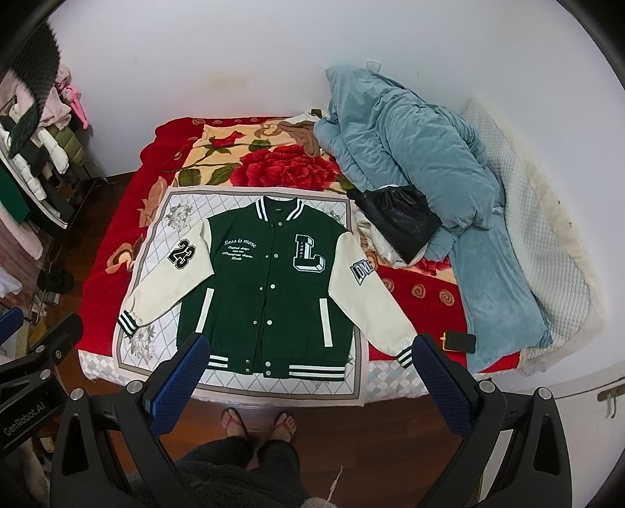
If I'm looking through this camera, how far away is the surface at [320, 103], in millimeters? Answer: 1156 mm
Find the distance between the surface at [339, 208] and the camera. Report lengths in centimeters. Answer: 94.3 cm
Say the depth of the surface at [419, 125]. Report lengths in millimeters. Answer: 741 mm
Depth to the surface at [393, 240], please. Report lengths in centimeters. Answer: 82.0 cm
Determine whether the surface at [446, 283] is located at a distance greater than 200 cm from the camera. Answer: no
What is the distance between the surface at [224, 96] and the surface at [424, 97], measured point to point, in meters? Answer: 1.186 m
